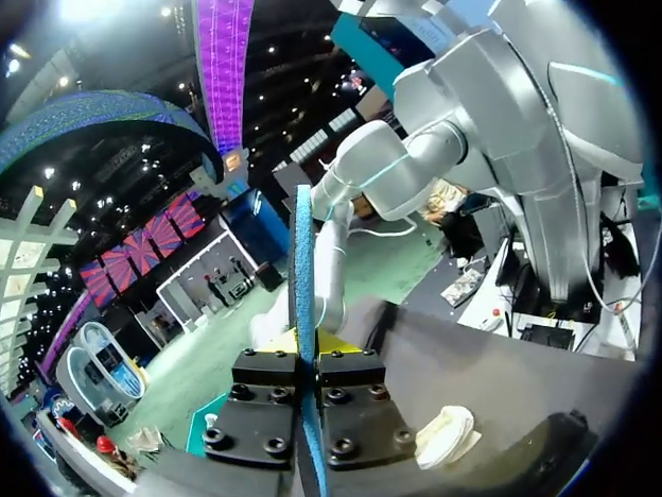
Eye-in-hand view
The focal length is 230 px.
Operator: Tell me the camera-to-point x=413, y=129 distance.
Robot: I'd estimate 0.51 meters.
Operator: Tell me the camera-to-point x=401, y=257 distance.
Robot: I'd estimate 2.94 meters.
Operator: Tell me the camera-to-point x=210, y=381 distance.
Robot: I'd estimate 2.87 meters.
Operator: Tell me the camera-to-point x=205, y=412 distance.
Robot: I'd estimate 0.58 meters.
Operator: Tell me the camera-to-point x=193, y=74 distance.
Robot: I'd estimate 2.93 meters.
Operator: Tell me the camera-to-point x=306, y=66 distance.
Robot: I'd estimate 4.88 meters.
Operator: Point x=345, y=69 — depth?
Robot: Looks like 5.65 meters.
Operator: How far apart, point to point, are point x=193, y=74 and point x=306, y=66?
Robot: The distance is about 3.33 meters.
